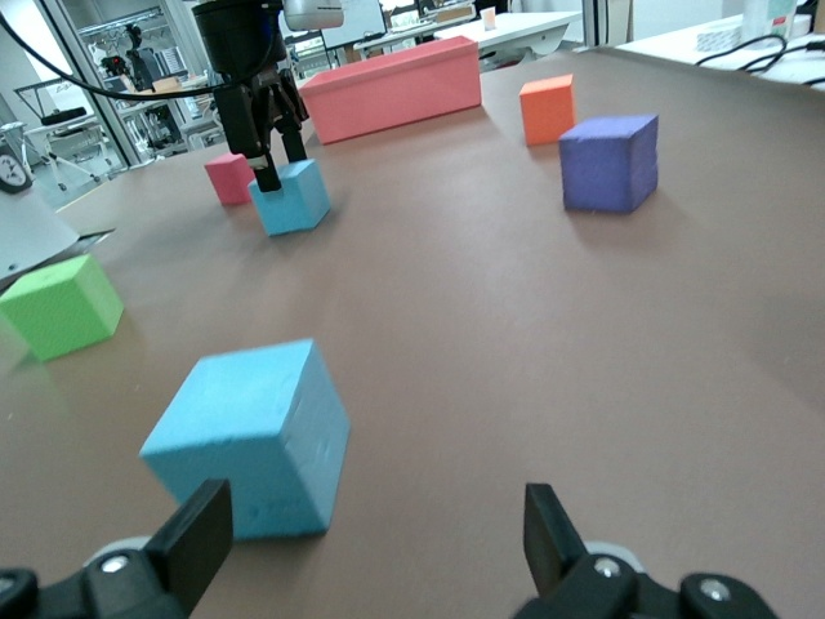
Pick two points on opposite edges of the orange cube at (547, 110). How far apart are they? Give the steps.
True span ≈ 6.0 cm
Endpoints: (523, 114), (574, 106)
Span in the image = √((574 - 523)² + (114 - 106)²) = 52 px
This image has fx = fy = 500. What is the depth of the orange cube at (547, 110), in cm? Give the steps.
Depth = focal length × true span / span in the image = 500 × 6.0 / 52 = 57.7 cm
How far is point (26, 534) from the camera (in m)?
0.255
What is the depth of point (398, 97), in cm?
88.1
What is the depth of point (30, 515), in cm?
26.7
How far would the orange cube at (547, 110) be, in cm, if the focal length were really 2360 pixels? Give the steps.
Depth = focal length × true span / span in the image = 2360 × 6.0 / 52 = 272.3 cm
